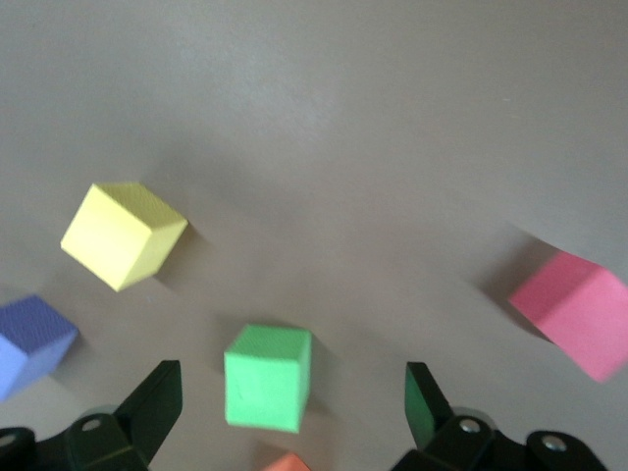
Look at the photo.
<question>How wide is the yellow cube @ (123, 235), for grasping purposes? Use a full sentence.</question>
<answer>To grasp the yellow cube @ (123, 235), the gripper must open about 86 mm.</answer>
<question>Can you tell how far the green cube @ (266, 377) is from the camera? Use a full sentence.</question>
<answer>Looking through the camera, the green cube @ (266, 377) is about 301 mm away.</answer>
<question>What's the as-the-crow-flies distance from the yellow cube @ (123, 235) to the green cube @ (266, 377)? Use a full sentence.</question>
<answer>As the crow flies, the yellow cube @ (123, 235) to the green cube @ (266, 377) is 159 mm.</answer>
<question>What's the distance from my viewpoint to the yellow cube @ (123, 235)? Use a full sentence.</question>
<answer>The depth of the yellow cube @ (123, 235) is 298 mm.</answer>
